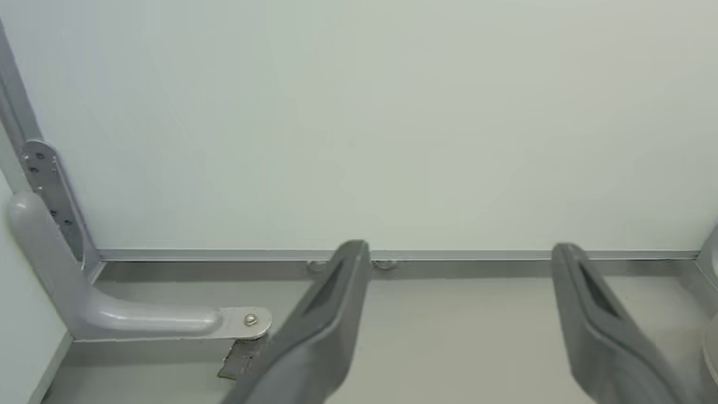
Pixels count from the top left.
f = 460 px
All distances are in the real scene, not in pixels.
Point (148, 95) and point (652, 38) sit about 58 centimeters from each other.
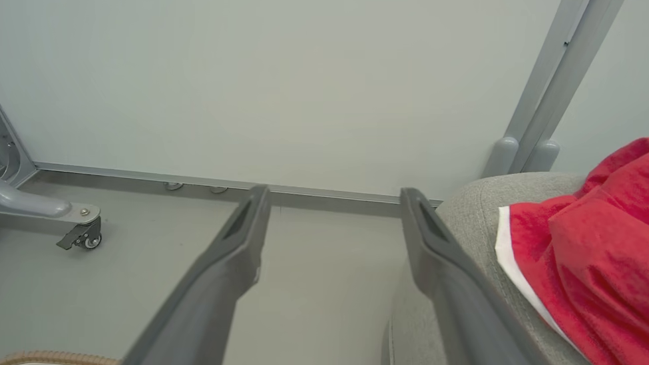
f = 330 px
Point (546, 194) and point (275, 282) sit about 45 centimeters from each other.
